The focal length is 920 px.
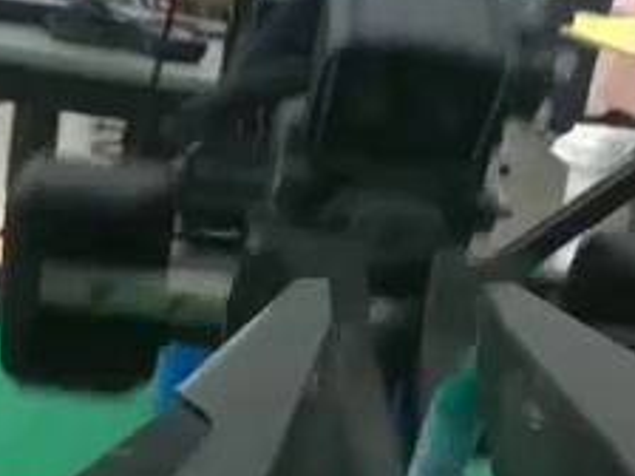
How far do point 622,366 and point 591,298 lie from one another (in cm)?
16.9

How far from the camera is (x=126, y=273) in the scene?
231 mm

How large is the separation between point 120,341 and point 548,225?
0.499m

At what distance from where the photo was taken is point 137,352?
0.806 feet

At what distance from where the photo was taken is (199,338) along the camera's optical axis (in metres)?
0.242

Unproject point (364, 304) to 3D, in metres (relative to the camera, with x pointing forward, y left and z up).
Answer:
(0.217, -0.011, -0.015)

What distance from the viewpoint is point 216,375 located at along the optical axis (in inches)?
3.19

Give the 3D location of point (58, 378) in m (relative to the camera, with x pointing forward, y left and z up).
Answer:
(0.243, 0.067, -0.036)

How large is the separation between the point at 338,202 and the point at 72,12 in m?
0.935

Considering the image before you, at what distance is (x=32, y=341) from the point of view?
0.766 feet

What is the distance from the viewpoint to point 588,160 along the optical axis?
11.383 feet

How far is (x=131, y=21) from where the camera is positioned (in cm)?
110.5

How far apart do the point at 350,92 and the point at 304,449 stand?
0.164m

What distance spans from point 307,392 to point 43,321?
0.168m

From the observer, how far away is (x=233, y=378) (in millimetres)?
80

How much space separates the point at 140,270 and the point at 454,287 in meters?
0.078

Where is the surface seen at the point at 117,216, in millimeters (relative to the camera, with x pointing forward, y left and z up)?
(219, 48, 5)

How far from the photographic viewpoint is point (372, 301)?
0.796 feet
